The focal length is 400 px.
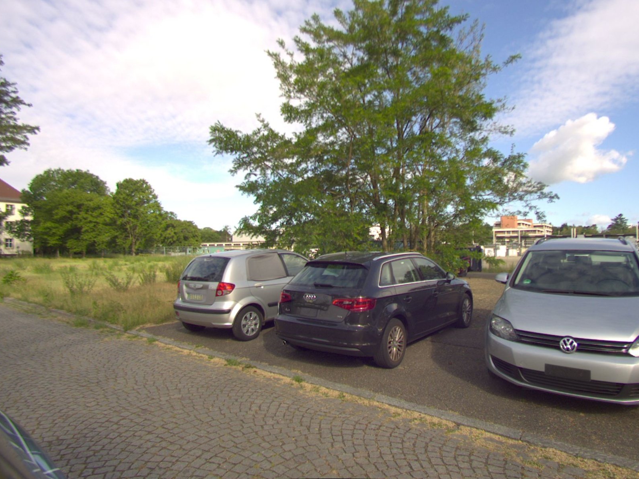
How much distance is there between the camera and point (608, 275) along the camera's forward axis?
16.9 ft

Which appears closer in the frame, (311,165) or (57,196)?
(311,165)

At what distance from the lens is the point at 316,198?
10649 mm

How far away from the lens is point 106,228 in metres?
59.9

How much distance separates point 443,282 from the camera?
638 cm

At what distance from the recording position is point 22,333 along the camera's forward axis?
7645 mm

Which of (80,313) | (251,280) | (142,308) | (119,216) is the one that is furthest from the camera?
(119,216)

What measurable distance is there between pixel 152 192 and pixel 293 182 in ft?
182

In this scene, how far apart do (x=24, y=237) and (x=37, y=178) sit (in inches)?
467

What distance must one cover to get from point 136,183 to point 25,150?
16.1 metres

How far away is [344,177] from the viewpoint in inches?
569

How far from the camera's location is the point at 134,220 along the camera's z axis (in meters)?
56.8

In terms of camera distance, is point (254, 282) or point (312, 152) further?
point (312, 152)

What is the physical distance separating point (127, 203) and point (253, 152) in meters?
50.4

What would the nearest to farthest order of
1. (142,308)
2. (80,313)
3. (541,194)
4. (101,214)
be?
1. (142,308)
2. (80,313)
3. (541,194)
4. (101,214)

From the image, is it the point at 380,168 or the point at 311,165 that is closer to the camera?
the point at 380,168

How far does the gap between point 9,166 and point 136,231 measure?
18219 mm

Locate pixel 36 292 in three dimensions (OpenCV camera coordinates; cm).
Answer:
(-917, 168, 1333)

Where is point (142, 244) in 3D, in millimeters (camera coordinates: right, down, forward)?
(-24153, 664, 55572)

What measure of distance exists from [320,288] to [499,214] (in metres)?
10.8

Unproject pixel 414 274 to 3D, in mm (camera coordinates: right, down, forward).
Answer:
(1397, 491, 5809)

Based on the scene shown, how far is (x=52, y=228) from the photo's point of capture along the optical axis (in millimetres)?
63103

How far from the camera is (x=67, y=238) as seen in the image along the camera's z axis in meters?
72.2
